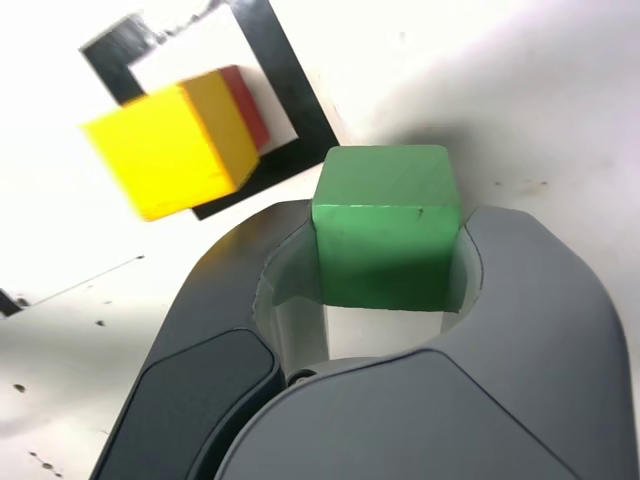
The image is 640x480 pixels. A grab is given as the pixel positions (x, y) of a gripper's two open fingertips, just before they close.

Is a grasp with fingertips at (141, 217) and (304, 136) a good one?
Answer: Yes

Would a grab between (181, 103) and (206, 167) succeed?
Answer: No

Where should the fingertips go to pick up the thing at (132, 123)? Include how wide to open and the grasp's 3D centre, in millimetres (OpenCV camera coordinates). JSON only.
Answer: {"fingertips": [[175, 21], [197, 229]], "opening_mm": 84, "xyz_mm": [-53, -42, 159]}

